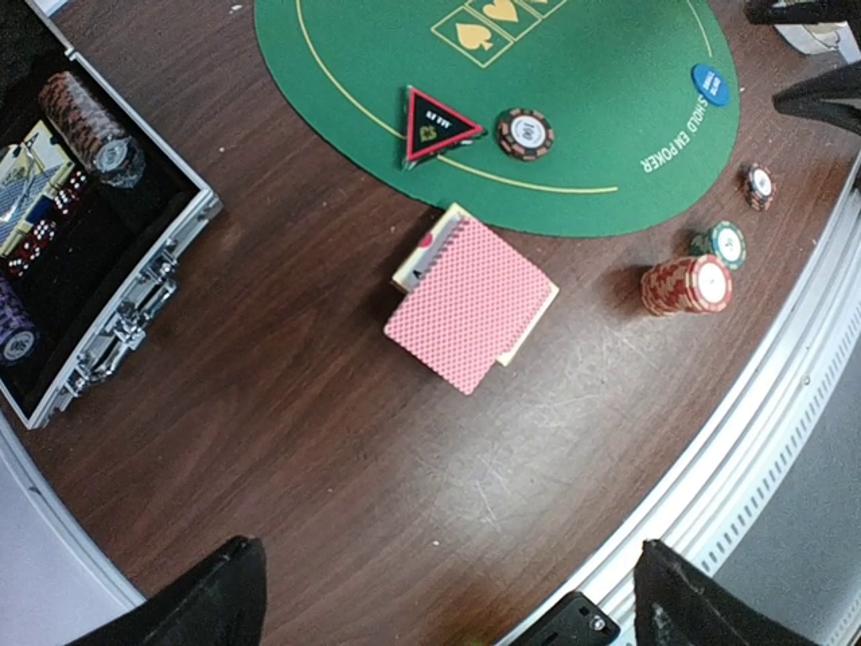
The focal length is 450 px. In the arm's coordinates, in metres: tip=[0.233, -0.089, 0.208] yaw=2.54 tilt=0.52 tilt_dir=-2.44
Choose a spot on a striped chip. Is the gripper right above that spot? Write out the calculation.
Striped chip: at (523, 132)
Going straight down, the gripper lands at: (400, 439)
Offset right in the picture ≈ 0.085 m
Offset up in the picture ≈ 0.217 m
Picture right, in the arm's axes = (cos(yaw), sin(yaw)) = (cos(2.54), sin(2.54)) = (-0.824, 0.566)
Picture up, in the arm's axes = (-sin(yaw), cos(yaw)) = (-0.566, -0.824)
Move = offset right · picture right + offset up · picture up = 0.085 · (-0.824, 0.566) + 0.217 · (-0.566, -0.824) = (-0.193, -0.131) m
New position = tip + move = (0.233, -0.089) + (-0.193, -0.131) = (0.040, -0.220) m
Distance to move = √((-0.193)² + (-0.131)²) = 0.233 m
Lined up (within 0.02 m)? 0.233 ≥ 0.02, so no
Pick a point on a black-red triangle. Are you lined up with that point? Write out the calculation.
Black-red triangle: at (433, 124)
Going straight down, the gripper lands at: (400, 439)
Offset right in the picture ≈ 0.018 m
Offset up in the picture ≈ 0.215 m
Picture right, in the arm's axes = (cos(yaw), sin(yaw)) = (cos(2.54), sin(2.54)) = (-0.824, 0.566)
Picture up, in the arm's axes = (-sin(yaw), cos(yaw)) = (-0.566, -0.824)
Move = offset right · picture right + offset up · picture up = 0.018 · (-0.824, 0.566) + 0.215 · (-0.566, -0.824) = (-0.137, -0.167) m
New position = tip + move = (0.233, -0.089) + (-0.137, -0.167) = (0.096, -0.256) m
Distance to move = √((-0.137)² + (-0.167)²) = 0.216 m
Lined up (within 0.02 m)? 0.216 ≥ 0.02, so no
